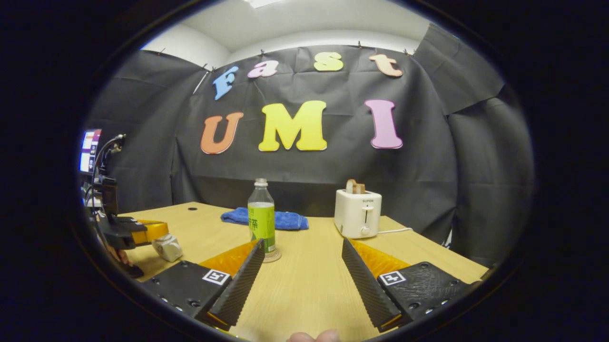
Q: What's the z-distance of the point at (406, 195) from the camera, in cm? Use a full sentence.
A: From the lens, the point at (406, 195) is about 61.0 centimetres away.
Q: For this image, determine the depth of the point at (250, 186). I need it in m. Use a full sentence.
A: The distance from the camera to the point at (250, 186) is 0.761 metres.
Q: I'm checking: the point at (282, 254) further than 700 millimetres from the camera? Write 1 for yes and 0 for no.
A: 0
